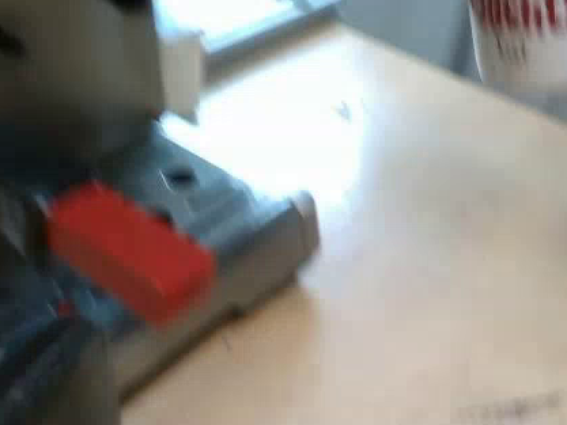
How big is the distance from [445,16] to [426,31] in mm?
55

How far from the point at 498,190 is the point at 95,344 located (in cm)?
52.2

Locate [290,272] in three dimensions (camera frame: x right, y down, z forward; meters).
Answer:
(0.004, 0.035, 0.487)

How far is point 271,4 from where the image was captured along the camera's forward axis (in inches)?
30.07

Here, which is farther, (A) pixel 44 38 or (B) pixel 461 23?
(B) pixel 461 23

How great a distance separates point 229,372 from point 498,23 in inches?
8.96

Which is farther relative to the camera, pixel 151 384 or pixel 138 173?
pixel 138 173

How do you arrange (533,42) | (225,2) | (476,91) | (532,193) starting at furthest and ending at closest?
(225,2) > (476,91) > (532,193) > (533,42)

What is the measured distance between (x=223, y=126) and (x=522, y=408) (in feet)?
1.033

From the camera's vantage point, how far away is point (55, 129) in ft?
1.542

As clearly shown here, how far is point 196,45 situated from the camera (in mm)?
605

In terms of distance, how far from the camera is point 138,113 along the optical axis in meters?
0.520

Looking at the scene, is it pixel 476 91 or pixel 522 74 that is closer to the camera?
pixel 522 74

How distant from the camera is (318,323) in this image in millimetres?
477

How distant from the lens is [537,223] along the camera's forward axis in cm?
57.4

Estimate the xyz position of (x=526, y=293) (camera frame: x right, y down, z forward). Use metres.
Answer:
(0.154, 0.052, 0.513)

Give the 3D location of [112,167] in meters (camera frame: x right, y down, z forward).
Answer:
(-0.098, -0.026, 0.486)

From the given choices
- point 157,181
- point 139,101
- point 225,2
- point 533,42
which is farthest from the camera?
point 225,2

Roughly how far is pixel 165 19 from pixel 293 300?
0.238 meters

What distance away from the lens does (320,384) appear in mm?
441

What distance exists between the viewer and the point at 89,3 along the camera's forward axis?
0.447 metres

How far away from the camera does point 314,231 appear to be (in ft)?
1.622
